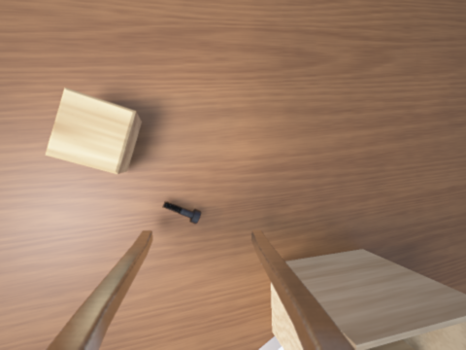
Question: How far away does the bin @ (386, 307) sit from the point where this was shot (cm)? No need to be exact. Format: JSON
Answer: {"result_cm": 15}

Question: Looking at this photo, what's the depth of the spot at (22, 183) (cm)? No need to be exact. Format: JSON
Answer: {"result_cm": 14}

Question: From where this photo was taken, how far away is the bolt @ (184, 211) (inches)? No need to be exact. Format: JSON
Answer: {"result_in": 6}

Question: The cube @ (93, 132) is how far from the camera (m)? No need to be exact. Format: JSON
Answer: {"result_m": 0.11}

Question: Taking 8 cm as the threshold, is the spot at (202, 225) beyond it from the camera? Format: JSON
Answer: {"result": true}

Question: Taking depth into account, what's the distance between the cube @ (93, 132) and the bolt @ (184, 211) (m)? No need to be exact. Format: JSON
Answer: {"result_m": 0.08}

